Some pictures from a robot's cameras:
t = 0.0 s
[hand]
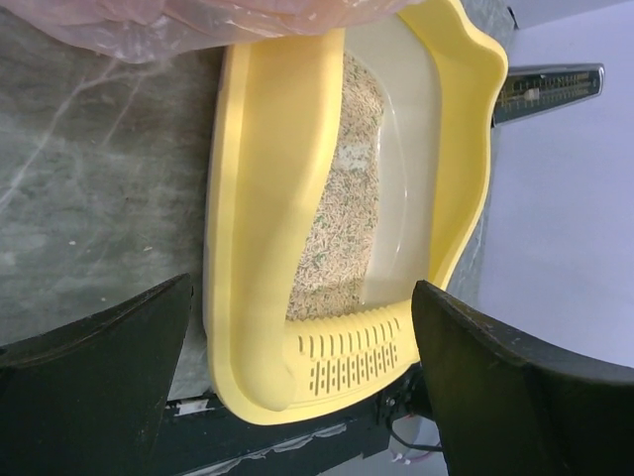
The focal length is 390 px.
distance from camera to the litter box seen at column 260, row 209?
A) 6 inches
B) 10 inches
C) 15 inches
B
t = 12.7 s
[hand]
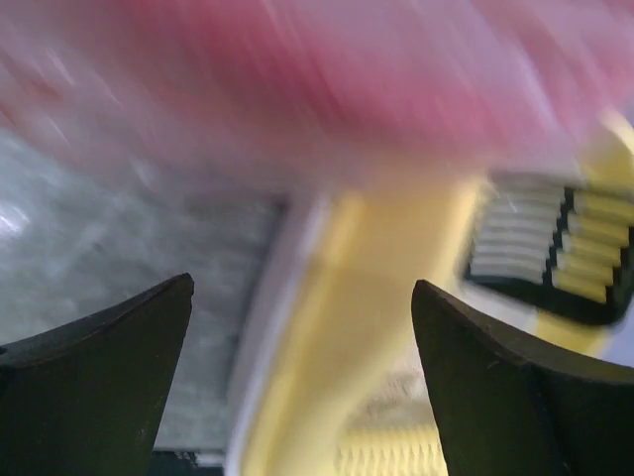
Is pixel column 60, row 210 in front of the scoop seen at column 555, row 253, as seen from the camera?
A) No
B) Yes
B
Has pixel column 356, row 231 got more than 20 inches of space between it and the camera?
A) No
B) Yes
A
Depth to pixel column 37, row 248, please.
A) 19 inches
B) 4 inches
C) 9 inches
C
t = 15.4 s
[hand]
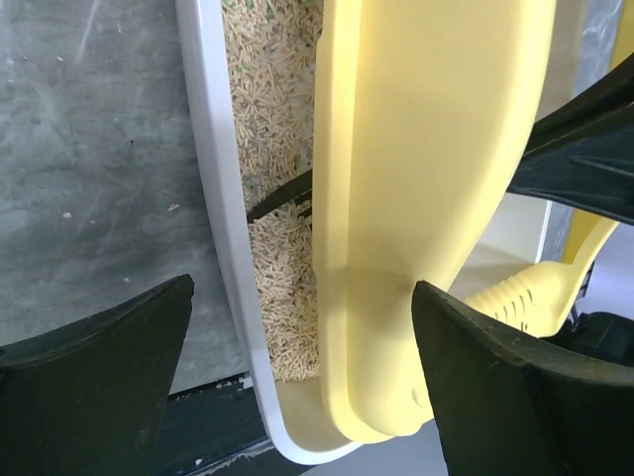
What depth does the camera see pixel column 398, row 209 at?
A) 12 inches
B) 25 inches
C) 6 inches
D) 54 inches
C
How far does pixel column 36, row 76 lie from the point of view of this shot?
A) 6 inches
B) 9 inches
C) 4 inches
A
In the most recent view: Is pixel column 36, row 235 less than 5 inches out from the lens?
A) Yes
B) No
B
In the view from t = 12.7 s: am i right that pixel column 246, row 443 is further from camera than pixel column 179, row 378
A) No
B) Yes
A
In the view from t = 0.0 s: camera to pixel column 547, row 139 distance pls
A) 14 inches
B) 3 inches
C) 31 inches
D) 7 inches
C
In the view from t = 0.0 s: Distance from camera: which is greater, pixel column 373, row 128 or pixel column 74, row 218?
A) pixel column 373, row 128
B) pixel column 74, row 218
A
